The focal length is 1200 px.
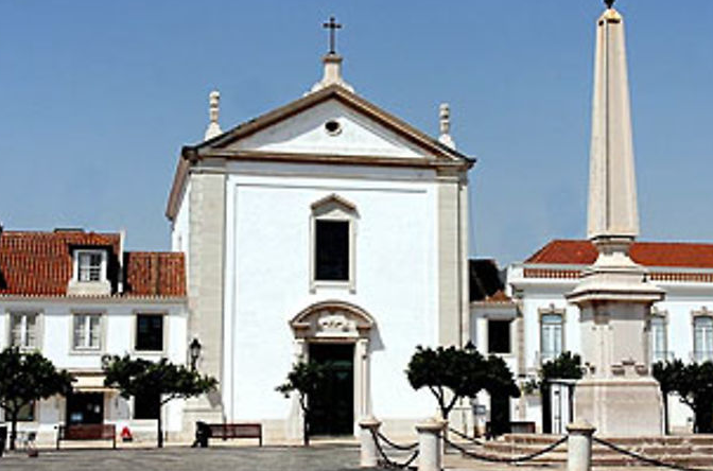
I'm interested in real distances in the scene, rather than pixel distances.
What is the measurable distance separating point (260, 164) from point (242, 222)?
208cm

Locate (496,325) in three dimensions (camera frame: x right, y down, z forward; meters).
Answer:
(4.98, 3.20, 42.85)

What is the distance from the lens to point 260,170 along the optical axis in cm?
4122

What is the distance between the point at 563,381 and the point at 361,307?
9.96 meters

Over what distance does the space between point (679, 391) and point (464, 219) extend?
936cm

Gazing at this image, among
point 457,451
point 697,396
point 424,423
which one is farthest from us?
point 697,396

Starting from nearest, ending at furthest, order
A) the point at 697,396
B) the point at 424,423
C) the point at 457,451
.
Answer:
the point at 424,423 → the point at 457,451 → the point at 697,396

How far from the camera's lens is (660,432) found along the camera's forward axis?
64.1 feet

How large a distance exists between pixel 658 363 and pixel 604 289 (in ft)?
70.8

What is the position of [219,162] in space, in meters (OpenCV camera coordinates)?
(-4.64, -2.46, 40.93)

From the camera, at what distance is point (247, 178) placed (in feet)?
135

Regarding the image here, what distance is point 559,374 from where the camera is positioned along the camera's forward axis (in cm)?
3974

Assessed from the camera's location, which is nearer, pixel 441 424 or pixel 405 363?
pixel 441 424

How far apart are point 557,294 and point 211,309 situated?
1247cm

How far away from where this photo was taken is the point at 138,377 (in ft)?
116

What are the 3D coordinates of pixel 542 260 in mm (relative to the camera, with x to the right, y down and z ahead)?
(7382, 991, 47500)

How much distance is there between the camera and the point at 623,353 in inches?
779

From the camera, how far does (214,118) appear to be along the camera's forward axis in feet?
138

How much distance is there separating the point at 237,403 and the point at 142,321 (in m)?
4.24

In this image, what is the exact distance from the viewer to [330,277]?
41.1 m

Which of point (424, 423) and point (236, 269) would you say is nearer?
point (424, 423)

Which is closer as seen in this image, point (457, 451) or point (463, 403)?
point (457, 451)

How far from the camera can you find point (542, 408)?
130 ft
